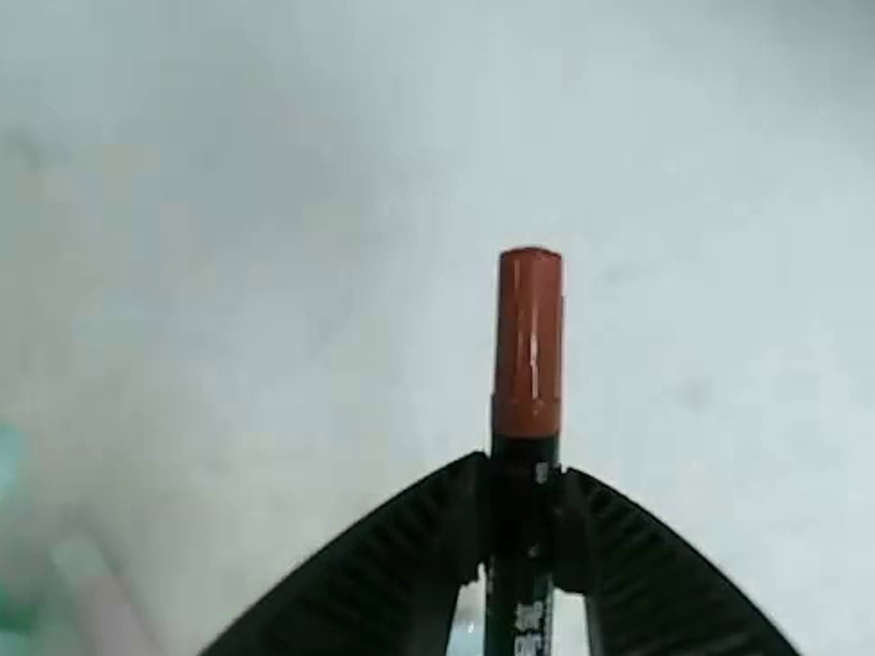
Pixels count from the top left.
Input: How wide is the brown cap at pixel (x=529, y=293), so I know how far to open the claw? Measure in cm. Round it.
Output: 1
Input: what depth is the brown cap at pixel (x=529, y=293) at
Measure in cm. Round it.
Output: 13
Input: Tell me how long the brown cap at pixel (x=529, y=293) is, end to end. Measure in cm. Round it.
Output: 3
